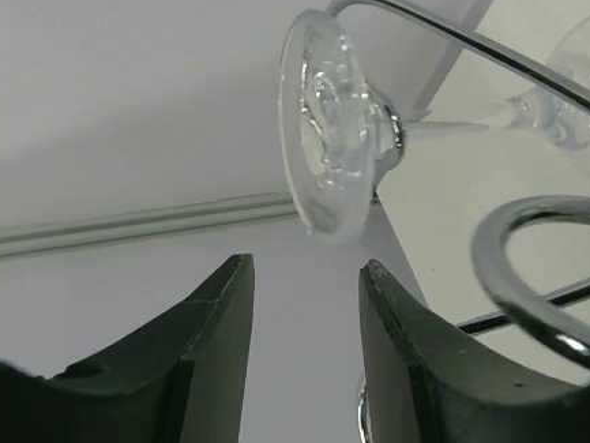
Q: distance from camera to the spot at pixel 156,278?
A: 0.712 m.
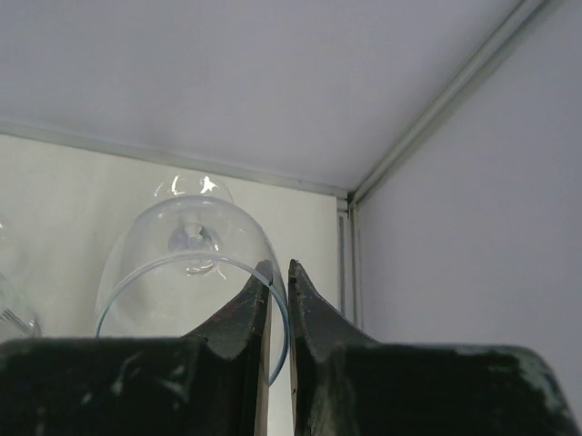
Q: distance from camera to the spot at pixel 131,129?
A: 0.655 m.
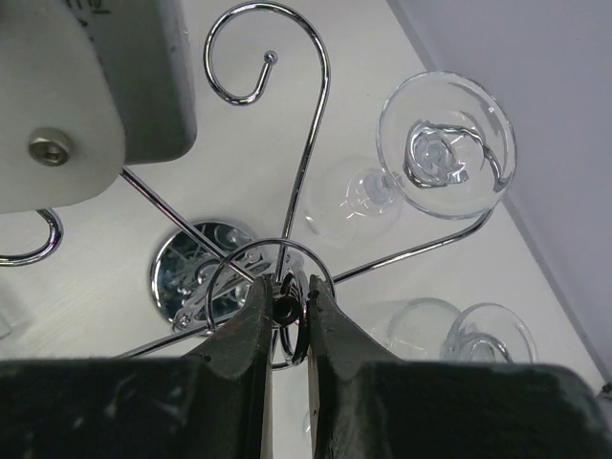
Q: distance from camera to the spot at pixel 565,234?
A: 0.622 m.
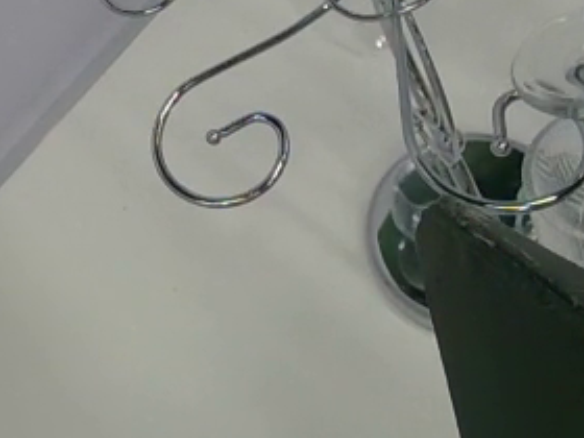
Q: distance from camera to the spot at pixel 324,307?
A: 0.616 m.
